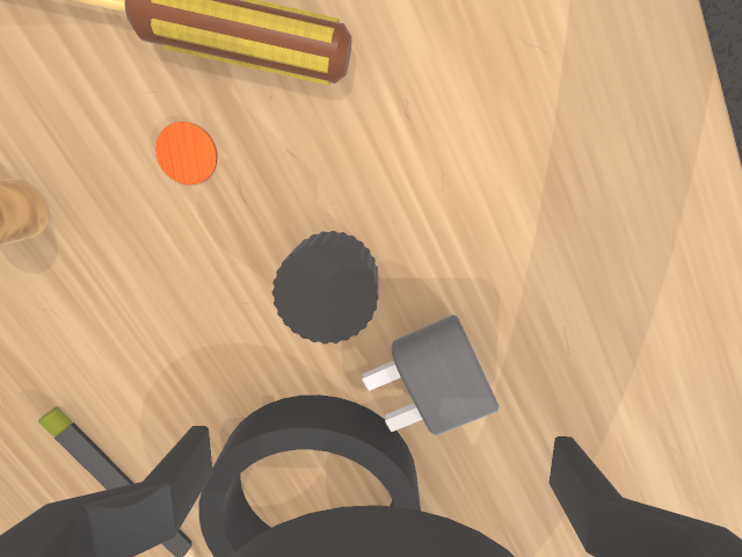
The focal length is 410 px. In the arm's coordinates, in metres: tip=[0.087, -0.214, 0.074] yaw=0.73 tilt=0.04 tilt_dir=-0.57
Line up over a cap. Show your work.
Cap: at (327, 288)
Going straight down, the gripper lands at: (379, 376)
Error right in the image: about -0.019 m
Error up in the image: about 0.041 m
Image right, in the arm's axes = (cos(yaw), sin(yaw)) = (cos(0.73), sin(0.73)) = (0.745, 0.667)
Image up, in the arm's axes = (-sin(yaw), cos(yaw)) = (-0.667, 0.745)
Move = error right * image right + error up * image up = -0.019 * (0.745, 0.667) + 0.041 * (-0.667, 0.745) = (-0.042, 0.018) m
New position = tip + move = (0.087, -0.214) + (-0.042, 0.018) = (0.045, -0.196) m
Length of the move = sqrt((-0.042)^2 + 0.018^2) = 0.046 m
Already lined up (within 0.02 m)? 0.046 >= 0.02, so no
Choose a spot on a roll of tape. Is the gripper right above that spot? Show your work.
Roll of tape: at (299, 432)
Going straight down, the gripper lands at: (379, 376)
Error right in the image: about -0.031 m
Error up in the image: about -0.020 m
Image right, in the arm's axes = (cos(yaw), sin(yaw)) = (cos(0.73), sin(0.73)) = (0.745, 0.667)
Image up, in the arm's axes = (-sin(yaw), cos(yaw)) = (-0.667, 0.745)
Move = error right * image right + error up * image up = -0.031 * (0.745, 0.667) + (-0.020) * (-0.667, 0.745) = (-0.010, -0.036) m
New position = tip + move = (0.087, -0.214) + (-0.010, -0.036) = (0.077, -0.250) m
Length of the move = sqrt((-0.010)^2 + (-0.036)^2) = 0.037 m
Lined up (within 0.02 m)? 0.037 >= 0.02, so no
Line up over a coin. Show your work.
Coin: at (186, 153)
Going straight down, the gripper lands at: (379, 376)
Error right in the image: about -0.076 m
Error up in the image: about 0.086 m
Image right, in the arm's axes = (cos(yaw), sin(yaw)) = (cos(0.73), sin(0.73)) = (0.745, 0.667)
Image up, in the arm's axes = (-sin(yaw), cos(yaw)) = (-0.667, 0.745)
Move = error right * image right + error up * image up = -0.076 * (0.745, 0.667) + 0.086 * (-0.667, 0.745) = (-0.114, 0.013) m
New position = tip + move = (0.087, -0.214) + (-0.114, 0.013) = (-0.027, -0.201) m
Length of the move = sqrt((-0.114)^2 + 0.013^2) = 0.115 m
Already lined up (within 0.02 m)? 0.115 >= 0.02, so no
